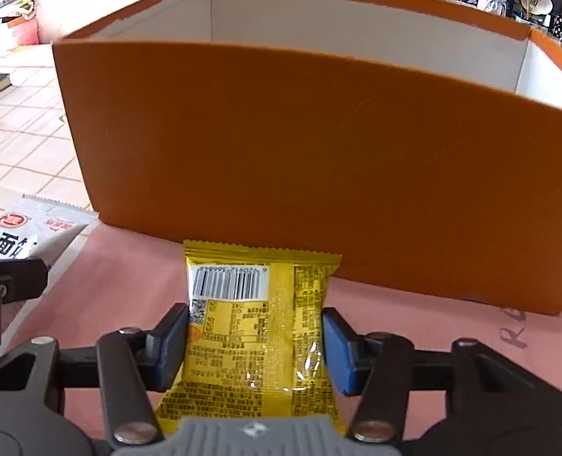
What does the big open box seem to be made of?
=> Cardboard
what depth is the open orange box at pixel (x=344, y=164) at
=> Estimated at 0.162 m.
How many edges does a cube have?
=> Twelve edges
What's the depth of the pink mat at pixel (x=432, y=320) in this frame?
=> Roughly 0.188 m.
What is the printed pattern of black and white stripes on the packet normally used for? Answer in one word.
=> Scanning
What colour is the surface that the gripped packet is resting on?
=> Pink
